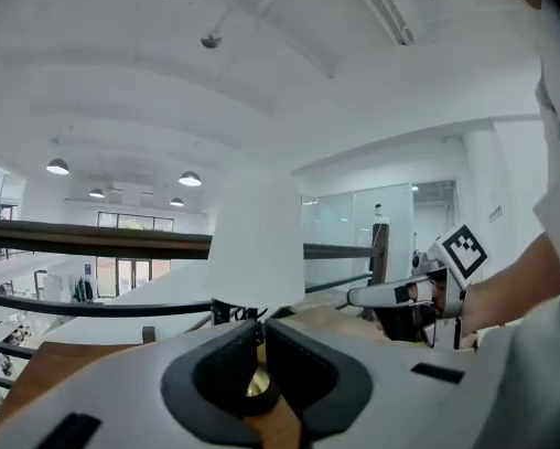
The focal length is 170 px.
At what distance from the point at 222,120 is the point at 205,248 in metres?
3.82

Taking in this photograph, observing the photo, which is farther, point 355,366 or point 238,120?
point 238,120

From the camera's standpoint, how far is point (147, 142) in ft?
10.70

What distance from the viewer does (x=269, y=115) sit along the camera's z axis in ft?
10.89

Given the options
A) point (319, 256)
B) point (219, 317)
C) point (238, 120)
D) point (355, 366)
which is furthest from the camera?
point (238, 120)

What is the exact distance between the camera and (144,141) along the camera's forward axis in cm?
319.7

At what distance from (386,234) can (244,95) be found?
330.6 cm

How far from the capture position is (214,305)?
19.12 inches

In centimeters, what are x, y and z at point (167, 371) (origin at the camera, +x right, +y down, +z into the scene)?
(-4.2, 5.5, 4.0)

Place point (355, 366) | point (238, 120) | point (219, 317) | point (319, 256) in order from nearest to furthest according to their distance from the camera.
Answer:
point (355, 366), point (219, 317), point (319, 256), point (238, 120)

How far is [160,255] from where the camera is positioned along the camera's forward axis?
1.267 feet

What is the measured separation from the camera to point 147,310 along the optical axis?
35.3 centimetres

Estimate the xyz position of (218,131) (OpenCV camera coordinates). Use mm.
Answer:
(-1397, -2237, 3562)

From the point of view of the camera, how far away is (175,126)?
3.09 m

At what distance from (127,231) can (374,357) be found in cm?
52.2

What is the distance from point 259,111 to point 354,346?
400.7 cm

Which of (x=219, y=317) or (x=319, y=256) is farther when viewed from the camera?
(x=319, y=256)

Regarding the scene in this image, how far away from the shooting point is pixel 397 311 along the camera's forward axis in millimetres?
171

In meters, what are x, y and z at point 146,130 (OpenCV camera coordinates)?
(-3.024, -2.287, 2.920)

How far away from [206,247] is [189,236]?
0.209ft

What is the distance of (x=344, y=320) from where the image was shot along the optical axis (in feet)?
1.78

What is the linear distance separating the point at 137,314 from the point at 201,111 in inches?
152.59
